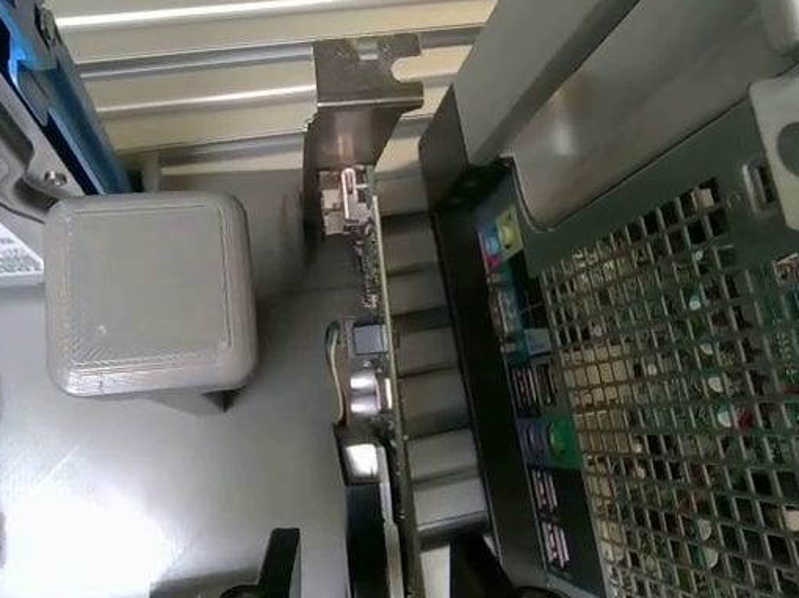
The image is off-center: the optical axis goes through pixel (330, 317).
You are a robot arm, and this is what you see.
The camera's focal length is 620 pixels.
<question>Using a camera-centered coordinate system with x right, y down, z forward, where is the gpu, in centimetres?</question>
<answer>(1.1, 0.9, 14.4)</answer>
